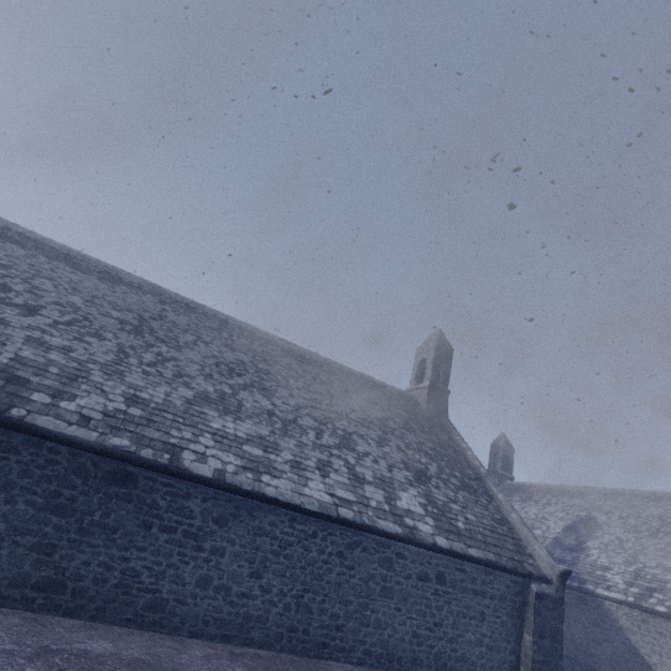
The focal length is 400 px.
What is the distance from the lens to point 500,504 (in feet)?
46.7

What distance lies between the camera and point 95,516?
7657 mm

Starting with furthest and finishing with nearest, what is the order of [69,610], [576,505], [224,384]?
[576,505]
[224,384]
[69,610]

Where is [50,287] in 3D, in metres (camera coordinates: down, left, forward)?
(-1.42, 8.65, 11.91)

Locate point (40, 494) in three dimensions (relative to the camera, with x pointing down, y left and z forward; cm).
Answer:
(300, 554, 737)

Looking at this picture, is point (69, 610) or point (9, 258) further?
point (9, 258)

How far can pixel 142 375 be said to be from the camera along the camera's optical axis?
34.0 feet

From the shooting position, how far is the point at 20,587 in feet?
22.7

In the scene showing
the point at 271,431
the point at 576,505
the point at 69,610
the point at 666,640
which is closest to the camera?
the point at 69,610

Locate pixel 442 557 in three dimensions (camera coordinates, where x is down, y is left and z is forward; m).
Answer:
(6.04, -2.89, 10.76)

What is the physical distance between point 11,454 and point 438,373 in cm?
1720

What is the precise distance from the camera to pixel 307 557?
362 inches

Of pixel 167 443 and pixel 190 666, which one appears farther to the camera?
pixel 167 443

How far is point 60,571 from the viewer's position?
7.21 metres

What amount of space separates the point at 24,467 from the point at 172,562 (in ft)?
11.1

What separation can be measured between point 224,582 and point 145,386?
4.93 meters

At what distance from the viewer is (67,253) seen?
1439cm

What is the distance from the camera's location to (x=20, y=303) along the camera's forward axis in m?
10.4

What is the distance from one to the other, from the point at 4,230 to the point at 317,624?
15.7 meters

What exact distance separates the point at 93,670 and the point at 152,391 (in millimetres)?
5630

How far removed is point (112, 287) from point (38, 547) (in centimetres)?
914

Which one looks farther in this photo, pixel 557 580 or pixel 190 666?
pixel 557 580

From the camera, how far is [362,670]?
29.0 feet
